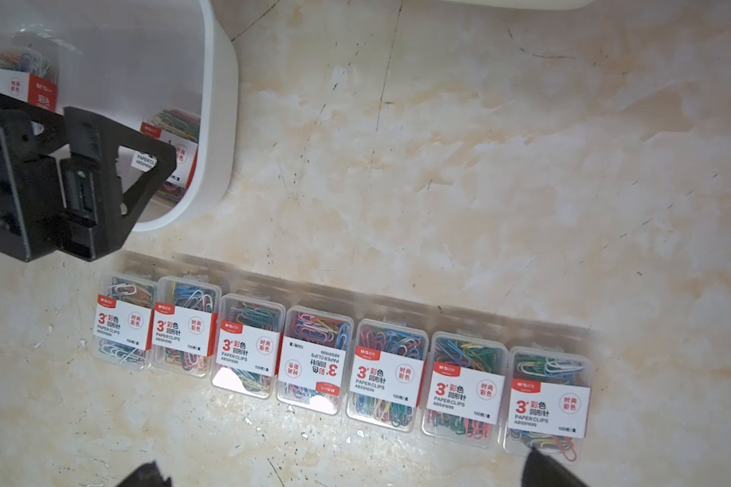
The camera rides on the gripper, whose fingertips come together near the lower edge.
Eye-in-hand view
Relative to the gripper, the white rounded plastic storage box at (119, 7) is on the left.
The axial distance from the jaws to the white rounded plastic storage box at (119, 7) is 27.0 cm.
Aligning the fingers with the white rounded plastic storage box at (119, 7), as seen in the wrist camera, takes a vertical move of 13.0 cm up.
